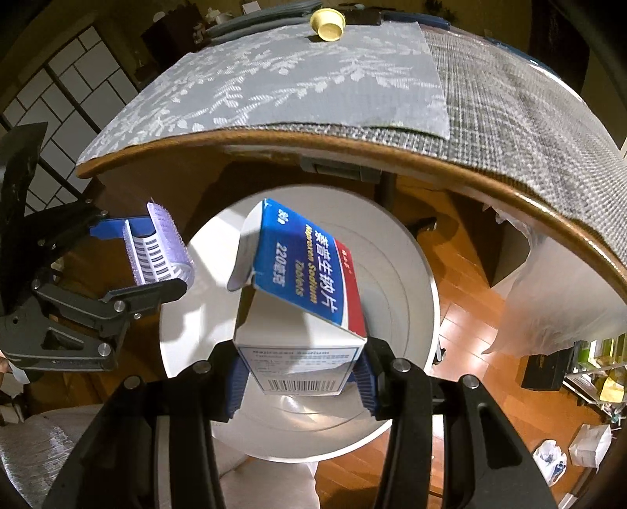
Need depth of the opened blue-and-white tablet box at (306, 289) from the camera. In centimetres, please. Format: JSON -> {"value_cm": 8.3}
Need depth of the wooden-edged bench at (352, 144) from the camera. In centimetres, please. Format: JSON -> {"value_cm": 8.8}
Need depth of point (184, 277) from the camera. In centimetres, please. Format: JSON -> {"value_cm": 13.9}
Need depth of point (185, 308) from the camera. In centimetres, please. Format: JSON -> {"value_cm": 25.3}
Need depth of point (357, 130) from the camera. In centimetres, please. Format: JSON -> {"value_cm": 8.8}
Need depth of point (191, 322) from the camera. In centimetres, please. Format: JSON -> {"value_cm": 25.5}
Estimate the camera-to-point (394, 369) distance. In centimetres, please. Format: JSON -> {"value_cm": 7.4}
